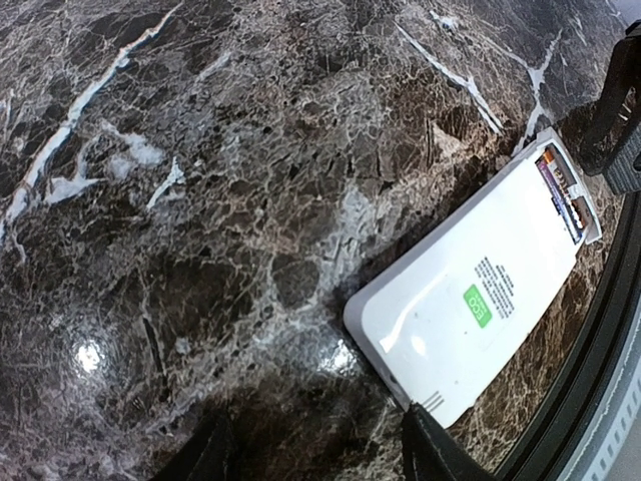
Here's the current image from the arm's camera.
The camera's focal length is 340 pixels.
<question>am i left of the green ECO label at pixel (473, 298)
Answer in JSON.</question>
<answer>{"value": true}</answer>
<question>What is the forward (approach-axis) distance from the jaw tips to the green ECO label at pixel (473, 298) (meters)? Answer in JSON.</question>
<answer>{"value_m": 0.025}</answer>
